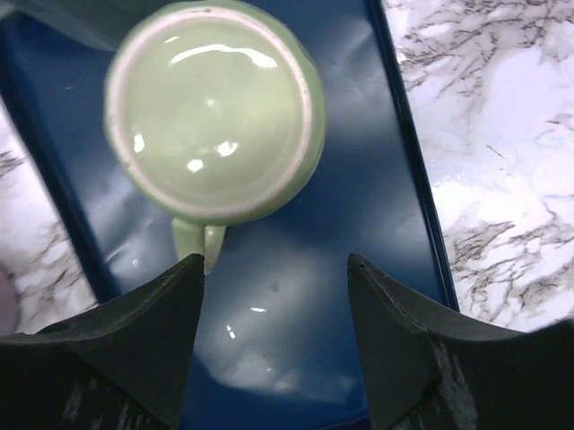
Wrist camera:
The gap from the gripper tips to the pale green mug is around 6.6cm.
